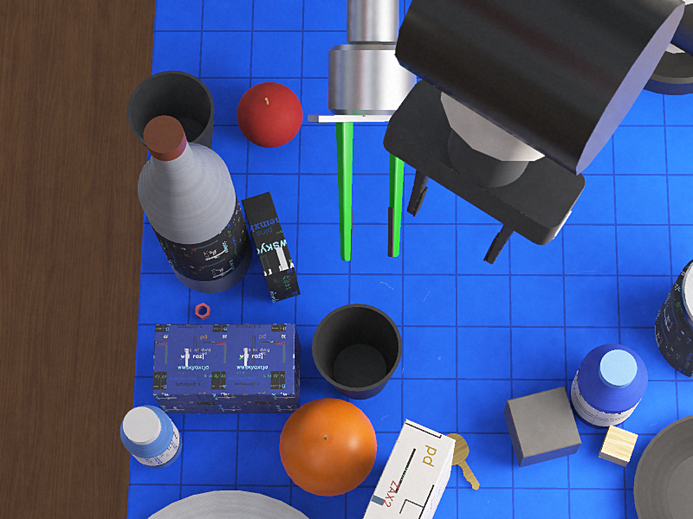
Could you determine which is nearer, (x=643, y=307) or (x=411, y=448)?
(x=411, y=448)

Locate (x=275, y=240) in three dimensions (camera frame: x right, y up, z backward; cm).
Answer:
(-6.2, 1.6, -138.4)

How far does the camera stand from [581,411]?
1.39m

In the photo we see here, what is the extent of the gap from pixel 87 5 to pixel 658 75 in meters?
1.10

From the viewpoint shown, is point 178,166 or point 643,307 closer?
point 178,166

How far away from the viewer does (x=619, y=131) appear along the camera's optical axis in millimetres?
1497

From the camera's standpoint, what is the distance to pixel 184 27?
1544mm

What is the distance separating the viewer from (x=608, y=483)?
1.40 metres

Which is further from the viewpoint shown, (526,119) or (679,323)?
(679,323)

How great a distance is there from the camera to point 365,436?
4.450ft

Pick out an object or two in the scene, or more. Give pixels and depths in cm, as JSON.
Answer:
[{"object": "cube", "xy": [541, 426], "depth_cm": 136.6}]

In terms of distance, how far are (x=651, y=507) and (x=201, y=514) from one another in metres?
0.39

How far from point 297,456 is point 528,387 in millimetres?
225

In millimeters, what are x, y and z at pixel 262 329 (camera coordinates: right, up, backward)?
(-72, -60, -1370)

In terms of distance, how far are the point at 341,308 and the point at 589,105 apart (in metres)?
0.59

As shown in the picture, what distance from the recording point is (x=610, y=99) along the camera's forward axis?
79.8 cm

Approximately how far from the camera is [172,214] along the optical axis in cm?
127.3

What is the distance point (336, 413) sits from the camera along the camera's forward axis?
1.36 meters
